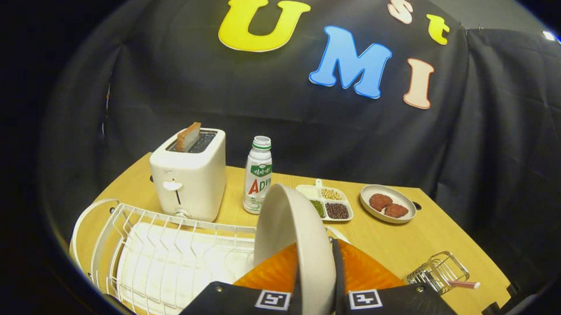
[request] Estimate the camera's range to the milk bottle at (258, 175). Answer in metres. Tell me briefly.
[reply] The depth of the milk bottle at (258, 175) is 0.367 m.
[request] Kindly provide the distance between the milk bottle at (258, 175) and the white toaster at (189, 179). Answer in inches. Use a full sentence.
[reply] The milk bottle at (258, 175) and the white toaster at (189, 179) sit about 5.2 in from each other.
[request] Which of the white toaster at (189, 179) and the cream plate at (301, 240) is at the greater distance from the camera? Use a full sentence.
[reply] Seen from the camera, of the white toaster at (189, 179) and the cream plate at (301, 240) the further one is the white toaster.
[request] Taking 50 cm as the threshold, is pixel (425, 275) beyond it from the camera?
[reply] no
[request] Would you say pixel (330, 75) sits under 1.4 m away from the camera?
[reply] yes
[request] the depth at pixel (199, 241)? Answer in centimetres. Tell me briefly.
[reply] The depth of pixel (199, 241) is 30.6 cm.
